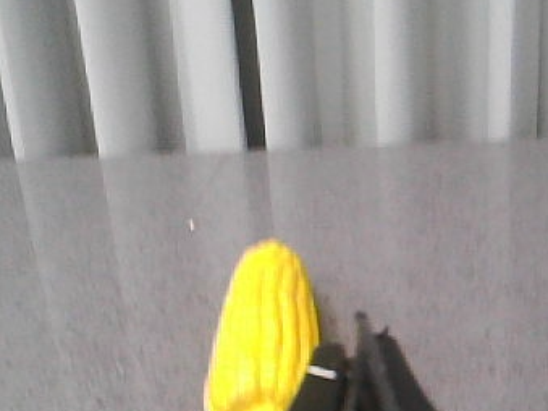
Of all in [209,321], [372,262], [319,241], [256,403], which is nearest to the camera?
[256,403]

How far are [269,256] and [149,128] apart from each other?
400 mm

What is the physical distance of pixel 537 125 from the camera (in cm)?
77.1

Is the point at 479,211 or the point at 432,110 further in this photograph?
the point at 432,110

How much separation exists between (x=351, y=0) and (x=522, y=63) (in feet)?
0.569

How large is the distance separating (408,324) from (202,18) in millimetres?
420

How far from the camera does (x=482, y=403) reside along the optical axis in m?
0.370

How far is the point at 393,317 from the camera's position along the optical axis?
0.455 meters

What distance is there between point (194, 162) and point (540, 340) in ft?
1.432

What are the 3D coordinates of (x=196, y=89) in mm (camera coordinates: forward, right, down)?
(783, -75, -113)

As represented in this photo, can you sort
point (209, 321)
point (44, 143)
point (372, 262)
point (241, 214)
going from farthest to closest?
point (44, 143) → point (241, 214) → point (372, 262) → point (209, 321)

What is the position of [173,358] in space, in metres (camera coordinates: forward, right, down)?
(0.436, -0.053, 0.082)

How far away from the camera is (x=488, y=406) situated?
36.7 cm

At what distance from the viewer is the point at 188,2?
751 mm

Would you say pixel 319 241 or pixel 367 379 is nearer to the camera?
pixel 367 379

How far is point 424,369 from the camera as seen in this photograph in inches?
15.80

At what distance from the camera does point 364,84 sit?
763mm

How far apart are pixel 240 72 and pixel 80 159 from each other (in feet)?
0.602

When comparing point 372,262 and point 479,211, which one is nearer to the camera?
point 372,262

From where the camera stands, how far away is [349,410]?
92mm

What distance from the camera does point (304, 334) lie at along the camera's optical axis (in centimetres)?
37.1

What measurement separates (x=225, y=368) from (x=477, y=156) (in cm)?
45.0

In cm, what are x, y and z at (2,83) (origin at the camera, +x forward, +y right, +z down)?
(80.3, -26.3, -11.9)
